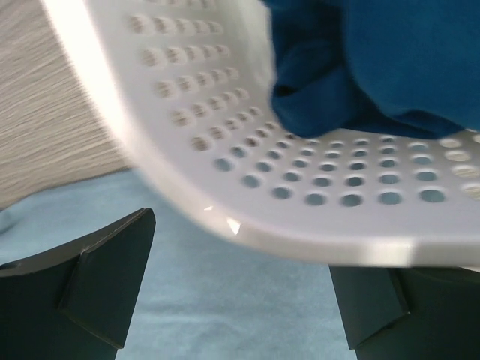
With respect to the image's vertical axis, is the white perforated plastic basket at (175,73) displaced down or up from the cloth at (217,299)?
Up.

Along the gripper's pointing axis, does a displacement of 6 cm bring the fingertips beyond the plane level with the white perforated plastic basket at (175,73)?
Yes.

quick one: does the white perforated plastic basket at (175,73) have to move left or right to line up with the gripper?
Right.

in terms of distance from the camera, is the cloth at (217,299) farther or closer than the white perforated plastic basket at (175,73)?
Farther.

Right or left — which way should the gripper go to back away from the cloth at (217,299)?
Right.

